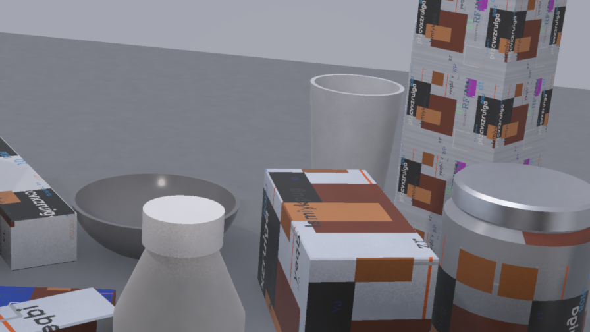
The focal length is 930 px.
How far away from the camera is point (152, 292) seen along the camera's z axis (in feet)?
1.101

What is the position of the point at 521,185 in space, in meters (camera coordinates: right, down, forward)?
(0.127, 0.011, 0.522)

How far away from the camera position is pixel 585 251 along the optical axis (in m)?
0.501

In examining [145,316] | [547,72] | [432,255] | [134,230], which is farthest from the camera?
[547,72]

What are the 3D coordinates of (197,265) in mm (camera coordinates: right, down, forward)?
(-35, 36, 337)

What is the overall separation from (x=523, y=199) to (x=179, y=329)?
0.777 feet

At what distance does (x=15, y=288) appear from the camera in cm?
51.7

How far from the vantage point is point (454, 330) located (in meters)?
0.525

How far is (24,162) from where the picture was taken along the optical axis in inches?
27.72

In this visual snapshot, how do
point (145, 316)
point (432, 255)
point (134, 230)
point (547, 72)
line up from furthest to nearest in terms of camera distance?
1. point (547, 72)
2. point (134, 230)
3. point (432, 255)
4. point (145, 316)

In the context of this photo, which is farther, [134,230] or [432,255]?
[134,230]

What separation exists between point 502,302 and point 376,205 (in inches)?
3.57

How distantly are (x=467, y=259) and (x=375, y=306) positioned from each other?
67 mm

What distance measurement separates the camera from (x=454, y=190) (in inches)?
20.76

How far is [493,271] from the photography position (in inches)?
19.71

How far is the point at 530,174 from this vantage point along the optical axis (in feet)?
1.780

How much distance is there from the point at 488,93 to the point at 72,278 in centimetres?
29.3

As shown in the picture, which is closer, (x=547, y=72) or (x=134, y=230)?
(x=134, y=230)

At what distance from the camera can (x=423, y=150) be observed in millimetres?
646

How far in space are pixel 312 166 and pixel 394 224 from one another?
0.609 feet

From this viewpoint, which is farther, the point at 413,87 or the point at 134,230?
the point at 413,87

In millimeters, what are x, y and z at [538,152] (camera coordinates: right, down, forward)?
(171, -9, 655)

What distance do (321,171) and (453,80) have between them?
110mm
